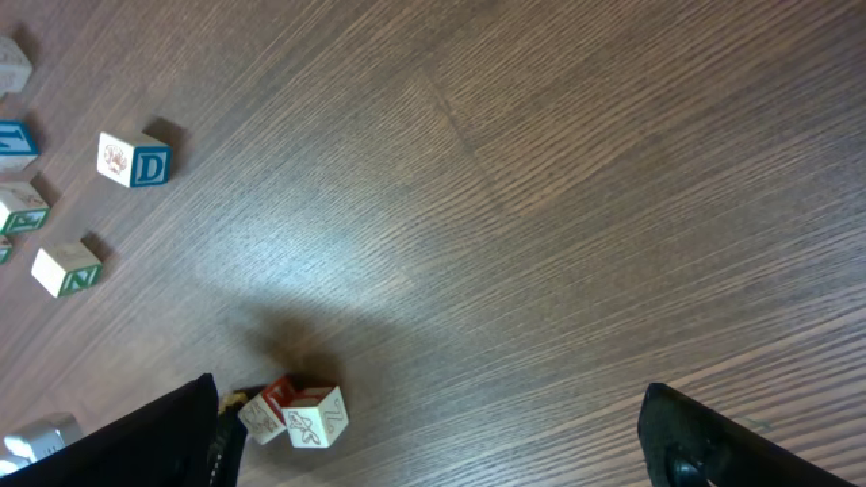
From the end effector fingertips to the pale wooden cube at (314,414) it is 22.4 cm.
From the end effector fingertips to the green-faced cube at (68,268) it is 37.7 cm.
